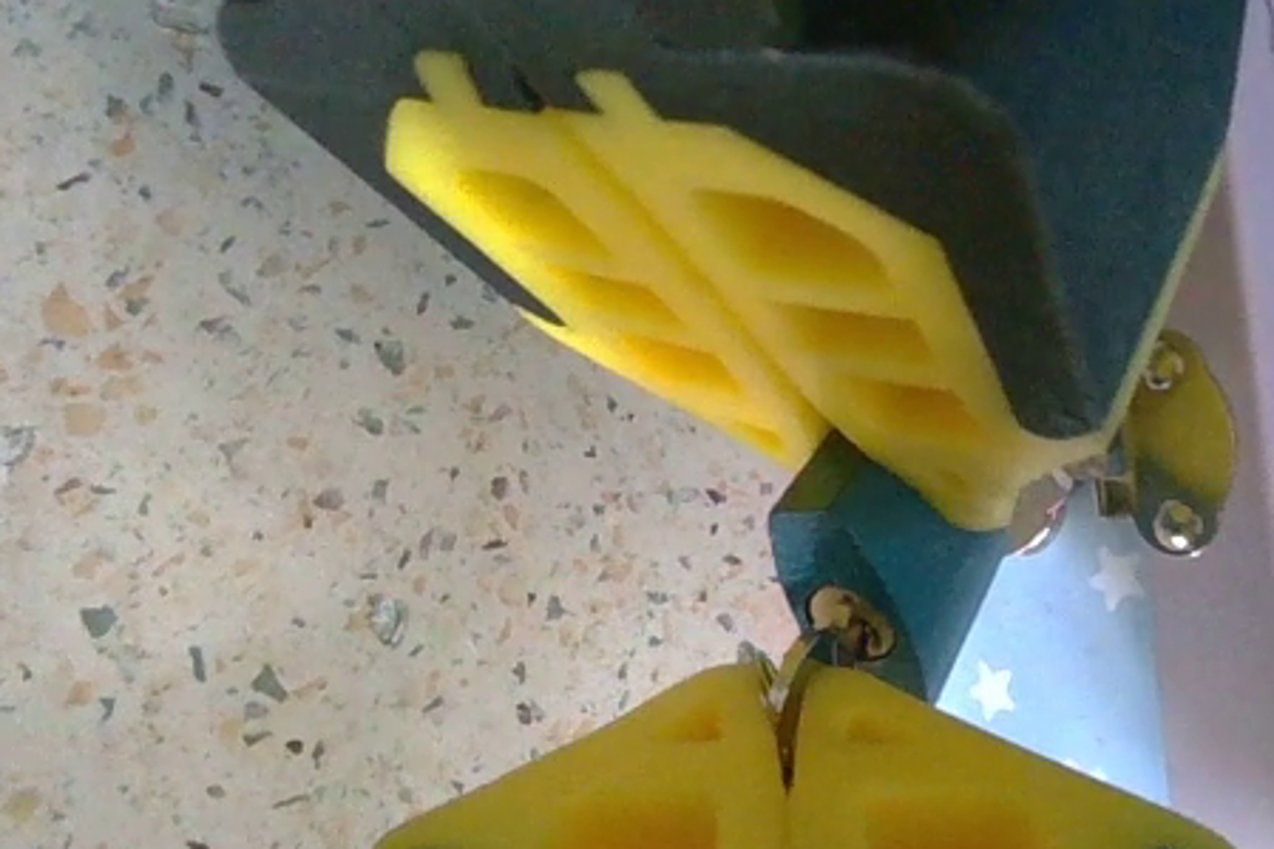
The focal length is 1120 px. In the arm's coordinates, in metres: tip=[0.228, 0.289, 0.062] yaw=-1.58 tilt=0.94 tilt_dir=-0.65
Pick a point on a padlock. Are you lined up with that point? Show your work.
Padlock: at (889, 538)
Where the gripper would land if lowered straight down: (516, 693)
Gap right in the picture ≈ 0.003 m
Gap up in the picture ≈ 0.016 m
Picture right, in the arm's axes = (cos(yaw), sin(yaw)) = (cos(-1.58), sin(-1.58)) = (-0.009, -1.000)
Picture up, in the arm's axes = (-sin(yaw), cos(yaw)) = (1.000, -0.009)
Move = gap right × picture right + gap up × picture up = 0.003 × (-0.009, -1.000) + 0.016 × (1.000, -0.009) = (0.016, -0.003) m
Target = tip + move = (0.228, 0.289) + (0.016, -0.003) = (0.244, 0.286) m
Distance to move = √(0.016² + (-0.003)²) = 0.016 m
Lined up (within 0.02 m)? 0.016 < 0.02, so yes
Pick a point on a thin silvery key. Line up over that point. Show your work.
Thin silvery key: at (793, 674)
Where the gripper would land if lowered straight down: (516, 693)
Gap right in the picture ≈ -0.004 m
Gap up in the picture ≈ 0.005 m
Picture right, in the arm's axes = (cos(yaw), sin(yaw)) = (cos(-1.58), sin(-1.58)) = (-0.009, -1.000)
Picture up, in the arm's axes = (-sin(yaw), cos(yaw)) = (1.000, -0.009)
Move = gap right × picture right + gap up × picture up = -0.004 × (-0.009, -1.000) + 0.005 × (1.000, -0.009) = (0.005, 0.004) m
Target = tip + move = (0.228, 0.289) + (0.005, 0.004) = (0.233, 0.293) m
Distance to move = √(0.005² + 0.004²) = 0.006 m
Already lined up (within 0.02 m)? 0.006 < 0.02, so yes
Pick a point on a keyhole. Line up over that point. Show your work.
Keyhole: at (846, 620)
Where the gripper would land if lowered straight down: (516, 693)
Gap right in the picture ≈ 0.003 m
Gap up in the picture ≈ 0.009 m
Picture right, in the arm's axes = (cos(yaw), sin(yaw)) = (cos(-1.58), sin(-1.58)) = (-0.009, -1.000)
Picture up, in the arm's axes = (-sin(yaw), cos(yaw)) = (1.000, -0.009)
Move = gap right × picture right + gap up × picture up = 0.003 × (-0.009, -1.000) + 0.009 × (1.000, -0.009) = (0.009, -0.003) m
Target = tip + move = (0.228, 0.289) + (0.009, -0.003) = (0.237, 0.286) m
Distance to move = √(0.009² + (-0.003)²) = 0.009 m
Already lined up (within 0.02 m)? 0.009 < 0.02, so yes
